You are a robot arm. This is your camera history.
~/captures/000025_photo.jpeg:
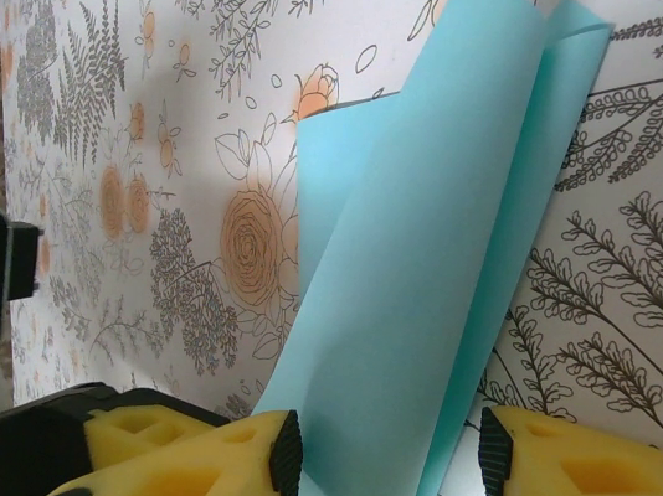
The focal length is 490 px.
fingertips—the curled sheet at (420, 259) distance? about 1.3 in
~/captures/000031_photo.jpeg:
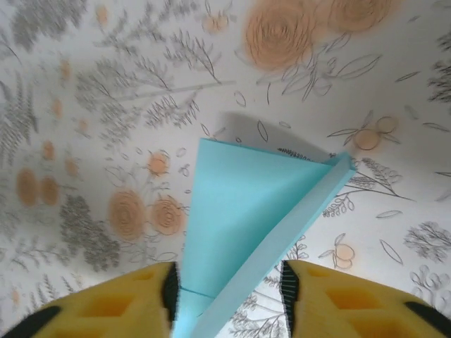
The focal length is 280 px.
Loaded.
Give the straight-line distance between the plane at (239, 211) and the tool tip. about 2.3 in
